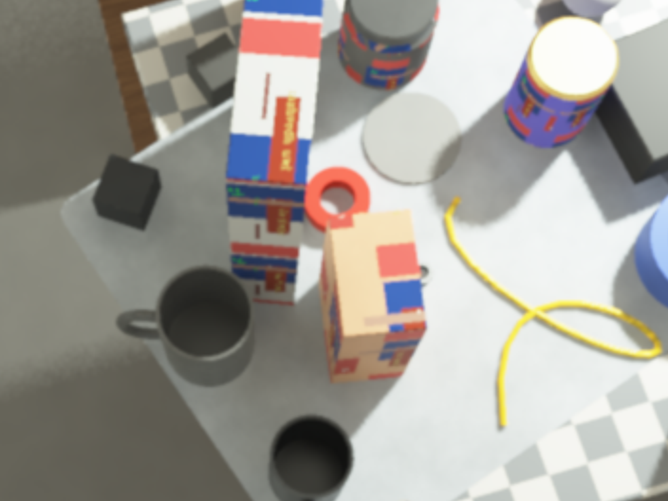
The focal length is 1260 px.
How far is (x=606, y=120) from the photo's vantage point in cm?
116.6

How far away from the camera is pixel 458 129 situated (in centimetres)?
116.8

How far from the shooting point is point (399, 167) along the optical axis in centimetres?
115.4

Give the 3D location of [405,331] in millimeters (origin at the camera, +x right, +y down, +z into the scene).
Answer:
(52, 60, 939)

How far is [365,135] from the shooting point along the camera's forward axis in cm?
116.1

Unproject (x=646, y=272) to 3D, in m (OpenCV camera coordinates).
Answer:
(0.265, 0.020, 1.121)

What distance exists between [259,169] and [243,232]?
0.109 meters

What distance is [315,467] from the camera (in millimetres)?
1066

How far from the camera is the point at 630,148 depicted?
44.93 inches

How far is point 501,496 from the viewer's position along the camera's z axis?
3.520ft

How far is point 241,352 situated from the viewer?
1.018 m

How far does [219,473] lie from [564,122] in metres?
0.964

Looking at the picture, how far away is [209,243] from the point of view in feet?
3.694

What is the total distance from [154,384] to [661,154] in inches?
40.07

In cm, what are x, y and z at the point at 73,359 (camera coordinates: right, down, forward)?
(-40.4, 16.9, 192.6)
